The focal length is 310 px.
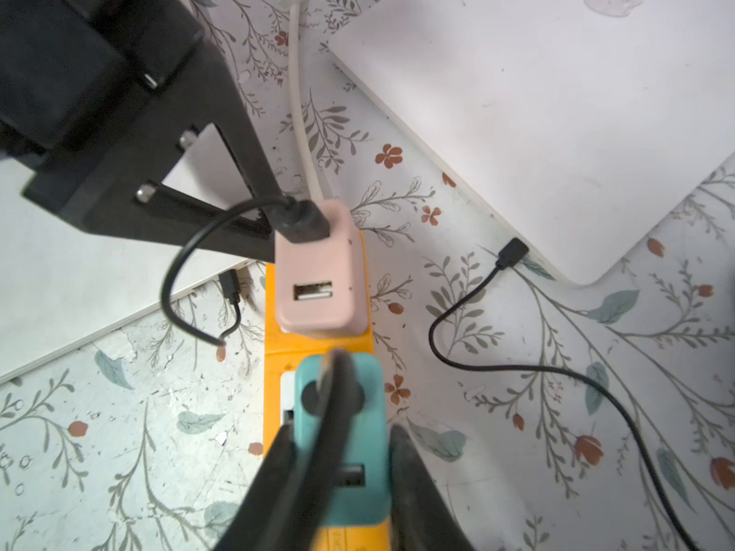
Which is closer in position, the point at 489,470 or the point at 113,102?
the point at 113,102

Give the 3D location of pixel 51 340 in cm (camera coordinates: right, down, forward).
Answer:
(-17.5, 3.3, 15.6)

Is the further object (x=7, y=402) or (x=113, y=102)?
(x=7, y=402)

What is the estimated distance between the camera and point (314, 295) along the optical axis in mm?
105

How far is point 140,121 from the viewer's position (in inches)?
3.26

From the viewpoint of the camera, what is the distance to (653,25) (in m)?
0.200

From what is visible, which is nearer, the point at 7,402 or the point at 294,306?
the point at 294,306

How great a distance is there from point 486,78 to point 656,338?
0.160 meters

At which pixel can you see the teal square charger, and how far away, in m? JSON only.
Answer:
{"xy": [363, 443], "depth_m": 0.082}

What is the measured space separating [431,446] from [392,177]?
14.0 centimetres

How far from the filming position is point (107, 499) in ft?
0.479

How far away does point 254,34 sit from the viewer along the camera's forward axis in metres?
0.228

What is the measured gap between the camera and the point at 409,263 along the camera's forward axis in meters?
0.176

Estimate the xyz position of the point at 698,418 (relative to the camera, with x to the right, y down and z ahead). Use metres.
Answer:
(0.149, 0.060, 0.154)

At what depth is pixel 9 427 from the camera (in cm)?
15.6

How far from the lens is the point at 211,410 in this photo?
157mm

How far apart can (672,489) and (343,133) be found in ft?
0.769

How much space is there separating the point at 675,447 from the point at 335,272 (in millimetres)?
171
